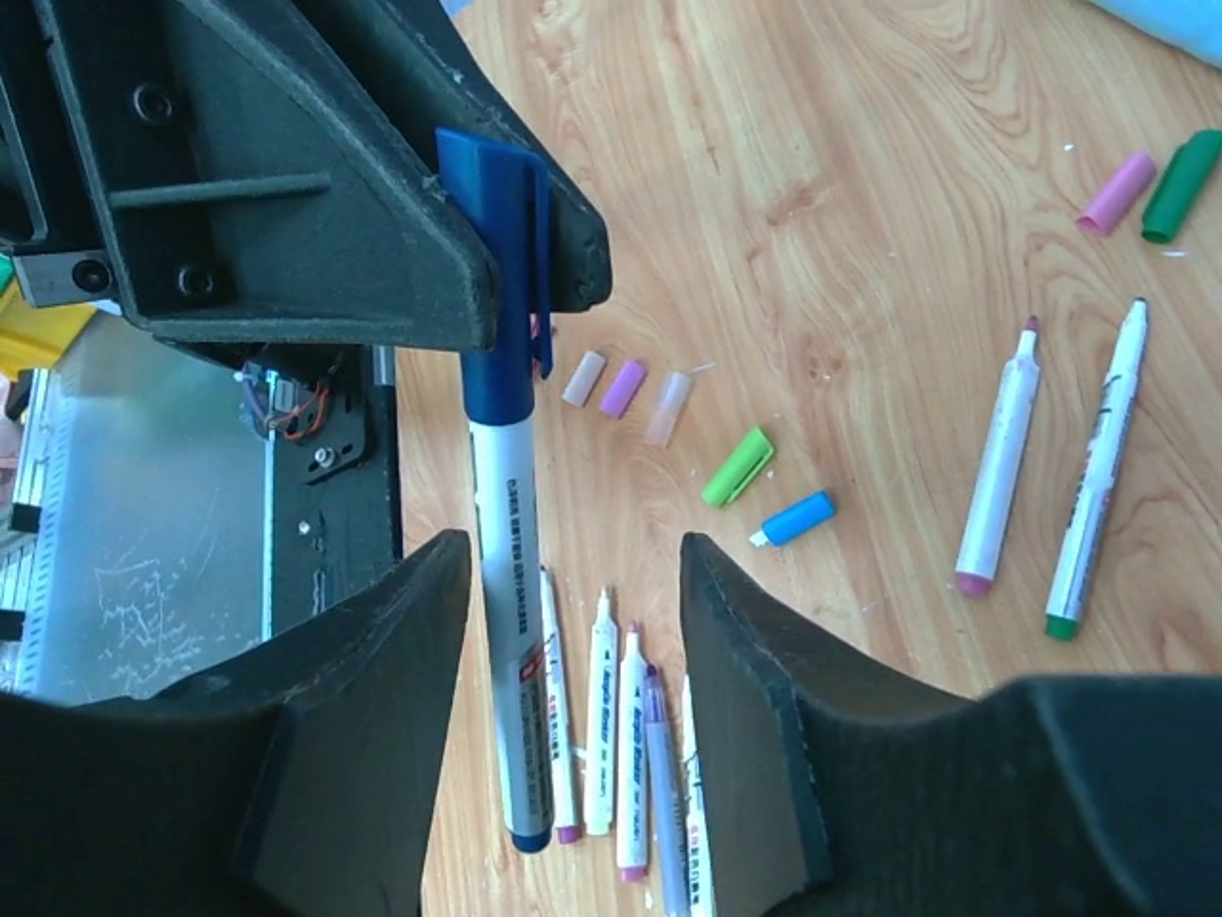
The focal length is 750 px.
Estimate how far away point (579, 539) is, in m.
0.390
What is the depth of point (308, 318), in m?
0.123
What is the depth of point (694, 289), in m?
0.392
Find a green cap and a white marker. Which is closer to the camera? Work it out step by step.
Green cap: at (753, 453), depth ≈ 33.9 cm
White marker: at (1020, 377), depth ≈ 28.5 cm
Compare the depths: 28.5 < 33.9
Closer to the camera: white marker
